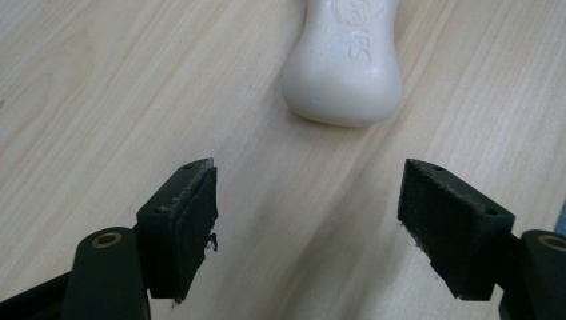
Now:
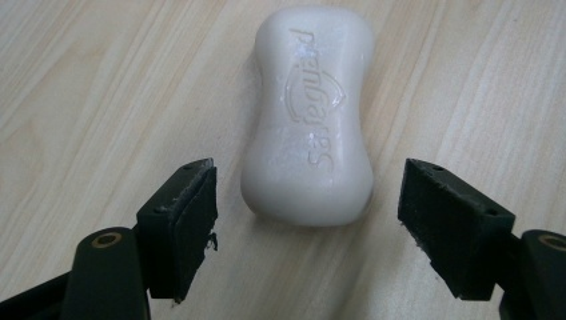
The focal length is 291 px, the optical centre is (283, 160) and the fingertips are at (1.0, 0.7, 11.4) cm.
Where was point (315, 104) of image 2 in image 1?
[358, 11]
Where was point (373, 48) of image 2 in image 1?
out of view
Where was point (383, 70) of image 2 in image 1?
[416, 6]
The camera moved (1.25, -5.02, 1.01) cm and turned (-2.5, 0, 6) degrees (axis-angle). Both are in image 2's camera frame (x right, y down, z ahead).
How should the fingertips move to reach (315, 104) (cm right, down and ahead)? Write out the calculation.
Match in image 1: (358, 11)
Lens distortion: small
Without the rotation = (358, 11) rotated by (2.5, 0, -6) degrees = (343, -13)
Shift in y = -13 - 104 = -117 px
Pixels from centre = -13 - 160 = -173 px
Depth = (focal length × move down - pixels from centre × move ahead) / shift = (291 × (-5.02) - (-173) × 1.01) / (-117) = (-1460.82 - (-174.73)) / (-117) = -1286.09 / (-117) = 11.0 cm
Right of the camera = (x - centre x) × depth / focal length = (315 - 283) × 11.0 / 291 = 1.2 cm
Down from the camera = (y - centre y) × depth / focal length = (104 - 160) × 11.0 / 291 = -2.1 cm
From the fingertips = (right, down, depth) - fingertips = (1.2, -2.1, 11.0) - (1.0, 0.7, 11.4) = (0.2, -2.8, -0.4) cm
Is that point where the fingertips would close? no
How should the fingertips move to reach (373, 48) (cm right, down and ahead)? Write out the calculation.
Match in image 1: out of view, so can't triangulate
Estimated depth ≈ 12.1 cm
Right of the camera = (x - centre x) × depth / focal length = (373 - 283) × 12.1 / 291 = 3.7 cm
Down from the camera = (y - centre y) × depth / focal length = (48 - 160) × 12.1 / 291 = -4.7 cm
From the fingertips = (right, down, depth) - fingertips = (3.7, -4.7, 12.1) - (1.0, 0.7, 11.4) = (2.7, -5.4, 0.7) cm
Is that point where the fingertips would close? no
